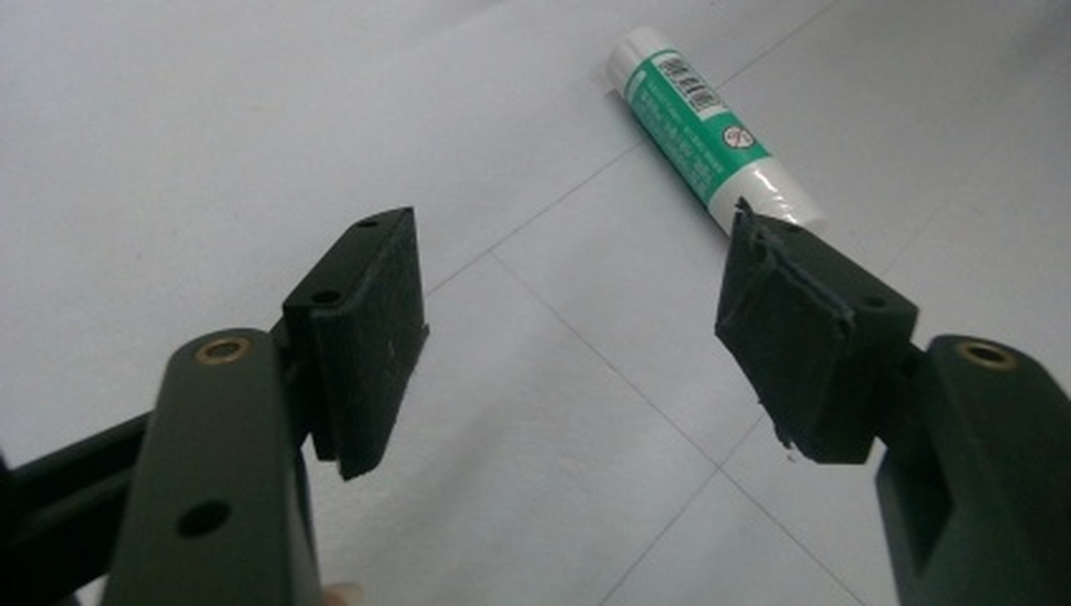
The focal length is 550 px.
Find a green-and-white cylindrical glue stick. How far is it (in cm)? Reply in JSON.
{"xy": [731, 170], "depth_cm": 16.9}
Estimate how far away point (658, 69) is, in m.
0.188
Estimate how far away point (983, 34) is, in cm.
25.1
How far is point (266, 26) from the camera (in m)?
0.223
